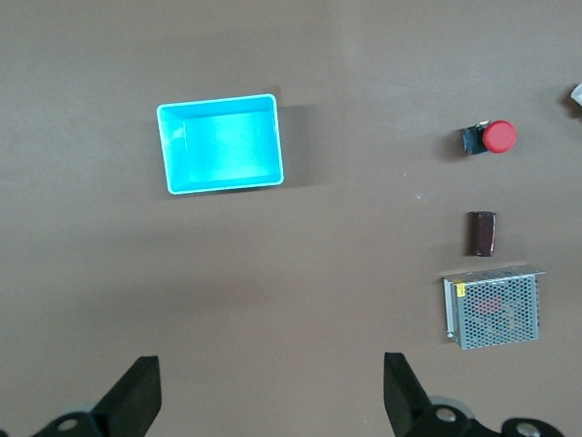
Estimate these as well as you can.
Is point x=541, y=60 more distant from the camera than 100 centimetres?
no

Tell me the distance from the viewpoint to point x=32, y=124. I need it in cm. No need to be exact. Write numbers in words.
fifty-three centimetres

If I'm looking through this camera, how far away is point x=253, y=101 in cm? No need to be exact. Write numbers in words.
forty-six centimetres

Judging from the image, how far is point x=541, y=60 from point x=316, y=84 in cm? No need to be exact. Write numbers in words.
thirty-one centimetres

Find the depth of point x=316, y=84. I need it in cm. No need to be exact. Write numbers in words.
fifty-two centimetres

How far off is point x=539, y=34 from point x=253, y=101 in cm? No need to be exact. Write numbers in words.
thirty-nine centimetres

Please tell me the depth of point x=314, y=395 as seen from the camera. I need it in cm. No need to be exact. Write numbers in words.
fifty-nine centimetres

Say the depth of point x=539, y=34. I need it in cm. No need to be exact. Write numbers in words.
fifty centimetres

